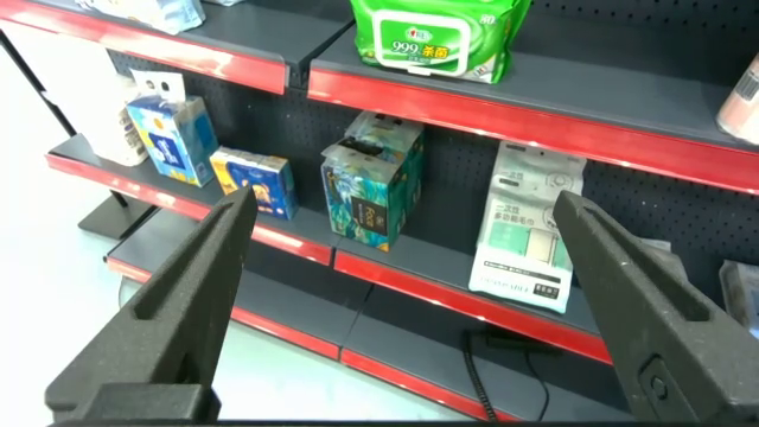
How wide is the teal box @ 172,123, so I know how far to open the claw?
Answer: 14.9 centimetres
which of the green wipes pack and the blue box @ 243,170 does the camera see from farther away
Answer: The blue box
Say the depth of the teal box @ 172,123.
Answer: 75.7 centimetres
